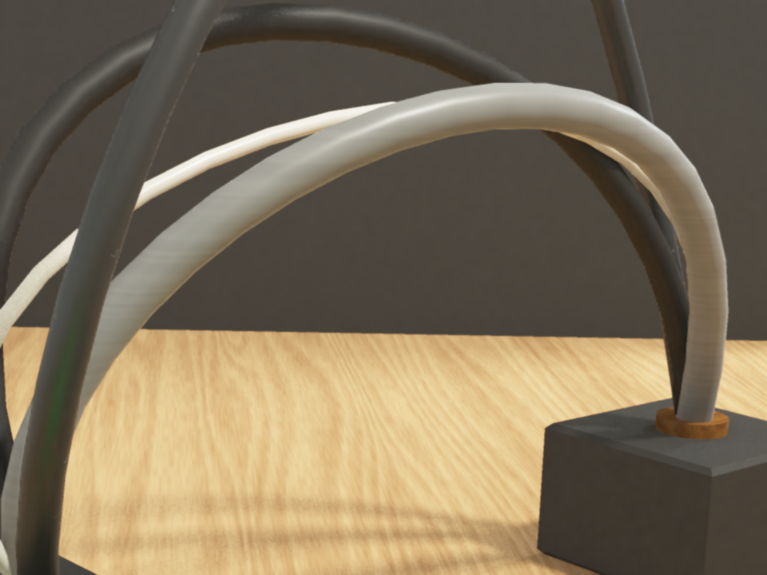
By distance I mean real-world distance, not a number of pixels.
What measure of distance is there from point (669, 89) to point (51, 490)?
64.5 cm

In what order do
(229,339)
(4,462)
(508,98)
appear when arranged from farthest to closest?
(229,339), (508,98), (4,462)

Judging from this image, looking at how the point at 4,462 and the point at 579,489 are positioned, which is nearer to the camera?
the point at 4,462

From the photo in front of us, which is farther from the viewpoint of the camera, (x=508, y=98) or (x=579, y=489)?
(x=579, y=489)

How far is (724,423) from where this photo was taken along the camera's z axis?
58.0 cm

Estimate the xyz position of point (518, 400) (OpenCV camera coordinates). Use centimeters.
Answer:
(6.5, 5.5, 82.1)

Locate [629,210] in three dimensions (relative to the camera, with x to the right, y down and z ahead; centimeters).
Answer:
(8.0, -2.5, 54.8)

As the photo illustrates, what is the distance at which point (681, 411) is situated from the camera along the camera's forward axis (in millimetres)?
580

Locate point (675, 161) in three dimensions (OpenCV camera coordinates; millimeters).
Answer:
(86, -37, 499)

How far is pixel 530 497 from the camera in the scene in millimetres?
664

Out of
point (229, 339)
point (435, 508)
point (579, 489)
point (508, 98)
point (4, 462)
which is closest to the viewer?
point (4, 462)

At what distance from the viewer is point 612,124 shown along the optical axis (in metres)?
0.476

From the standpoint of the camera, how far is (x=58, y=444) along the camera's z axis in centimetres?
37.2

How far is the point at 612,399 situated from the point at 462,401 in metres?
0.076

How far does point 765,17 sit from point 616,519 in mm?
471

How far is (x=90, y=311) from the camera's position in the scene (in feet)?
1.189

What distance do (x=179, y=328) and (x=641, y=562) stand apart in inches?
17.27

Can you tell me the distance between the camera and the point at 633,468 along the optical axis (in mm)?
562

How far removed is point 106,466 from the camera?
68.0 cm

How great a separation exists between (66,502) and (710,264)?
0.257 meters

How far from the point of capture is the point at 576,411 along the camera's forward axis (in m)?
0.804

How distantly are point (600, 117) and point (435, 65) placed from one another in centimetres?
6.0
